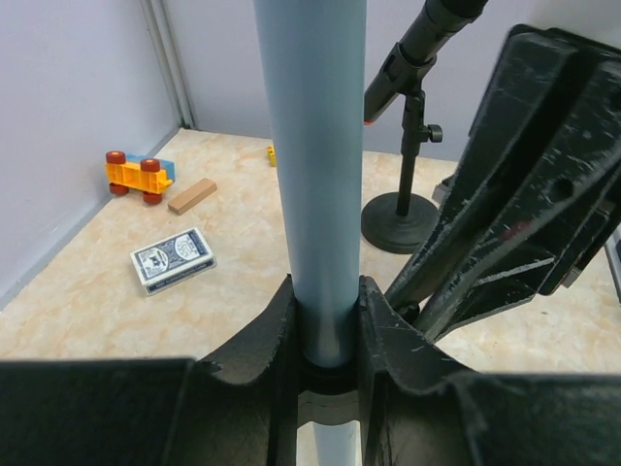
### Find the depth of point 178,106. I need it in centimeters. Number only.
83

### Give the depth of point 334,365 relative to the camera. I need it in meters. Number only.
0.12

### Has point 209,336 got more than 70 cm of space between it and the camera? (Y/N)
N

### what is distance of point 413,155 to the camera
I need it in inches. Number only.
19

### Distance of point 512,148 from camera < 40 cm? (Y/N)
Y

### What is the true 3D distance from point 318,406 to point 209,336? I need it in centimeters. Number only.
37

